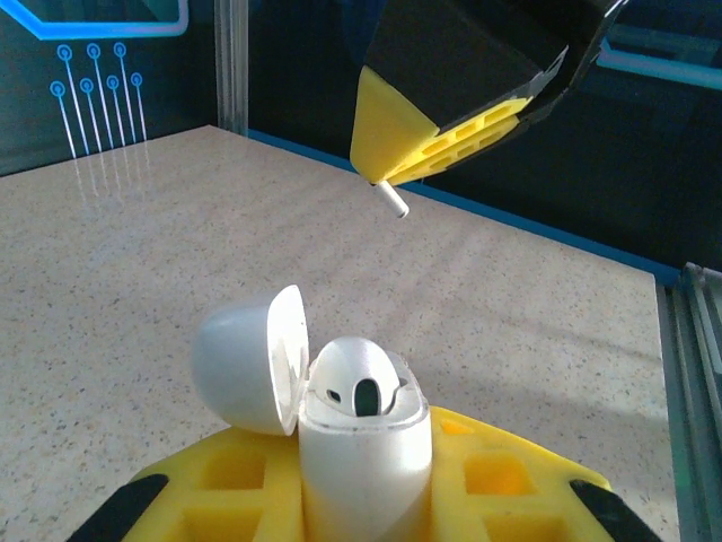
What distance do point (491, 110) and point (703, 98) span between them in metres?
0.488

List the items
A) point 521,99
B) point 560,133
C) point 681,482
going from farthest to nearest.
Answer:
point 560,133 → point 681,482 → point 521,99

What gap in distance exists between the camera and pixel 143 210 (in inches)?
19.03

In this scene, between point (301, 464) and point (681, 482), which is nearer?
point (301, 464)

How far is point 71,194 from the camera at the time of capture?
0.489 metres

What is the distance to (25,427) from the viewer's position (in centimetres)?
25.6

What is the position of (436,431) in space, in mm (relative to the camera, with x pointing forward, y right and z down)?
(74, 13, 27)

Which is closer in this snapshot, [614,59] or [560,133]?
[614,59]

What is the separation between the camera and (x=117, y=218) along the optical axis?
1.518 ft

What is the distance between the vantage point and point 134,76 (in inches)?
23.85

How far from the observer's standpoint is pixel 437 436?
7.3 centimetres

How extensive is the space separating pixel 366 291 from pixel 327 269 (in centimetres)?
4.9

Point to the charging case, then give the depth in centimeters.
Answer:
(362, 419), 6.1 centimeters

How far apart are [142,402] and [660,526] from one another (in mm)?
325

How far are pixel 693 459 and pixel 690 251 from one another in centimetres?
32.2

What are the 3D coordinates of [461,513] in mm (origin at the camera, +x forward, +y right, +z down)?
(55, 13, 31)

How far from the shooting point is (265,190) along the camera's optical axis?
22.29 inches

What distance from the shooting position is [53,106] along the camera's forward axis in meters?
0.529
